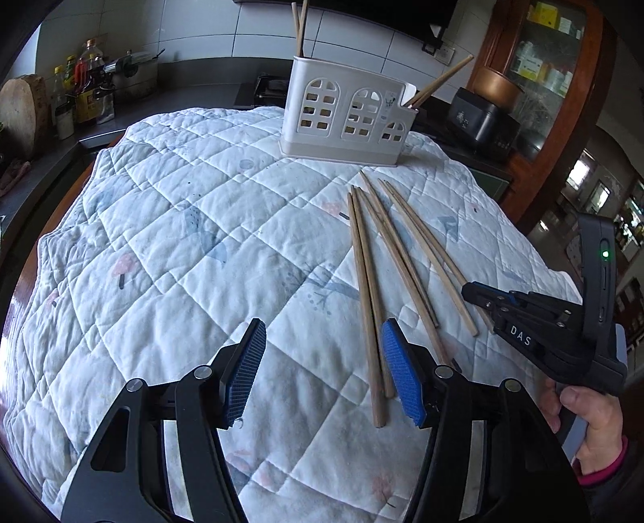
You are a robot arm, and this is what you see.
Is the white utensil holder at (345, 117) less than 20 centimeters from the camera? (yes/no)
=> no
Is the black appliance at (483, 120) less than 50 centimeters from the camera? (yes/no)
=> no
Is the white quilted cloth at (181, 241) less than 38 centimeters from the camera? (yes/no)
=> yes
